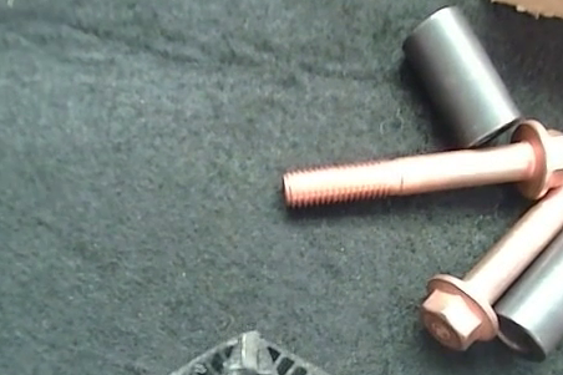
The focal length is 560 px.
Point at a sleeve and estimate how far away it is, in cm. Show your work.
Position in the image: (460, 60)
Opposite edges: (424, 20), (491, 139)
Span in pixels = √((491 - 424)² + (139 - 20)²) = 137 px
Actual span ≈ 3.6 cm
Depth = focal length · actual span / span in pixels = 560 · 3.6 / 137 = 14.7 cm
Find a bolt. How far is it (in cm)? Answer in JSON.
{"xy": [416, 176], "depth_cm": 14.7}
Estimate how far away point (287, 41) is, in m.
0.16
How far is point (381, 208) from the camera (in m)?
0.15
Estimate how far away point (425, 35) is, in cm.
15.1
